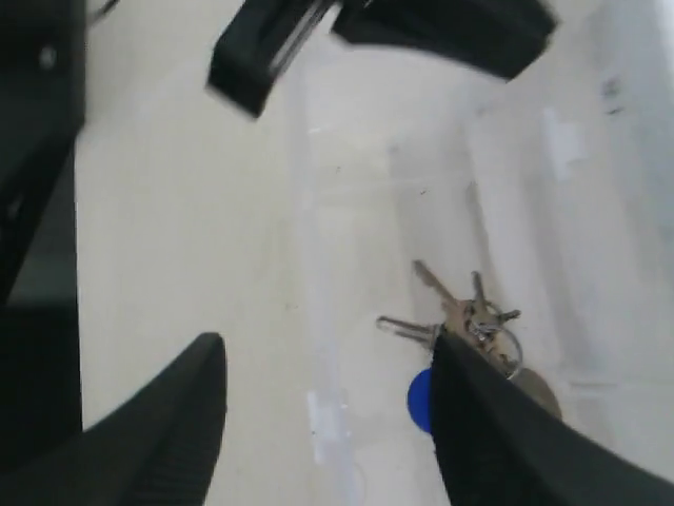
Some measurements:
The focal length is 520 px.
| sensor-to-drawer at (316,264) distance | 14.0 inches |
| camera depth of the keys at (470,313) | 14.1 inches |
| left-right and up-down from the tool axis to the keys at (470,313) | Right: 3.8 inches, then down: 4.2 inches |
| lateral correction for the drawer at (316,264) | Left |
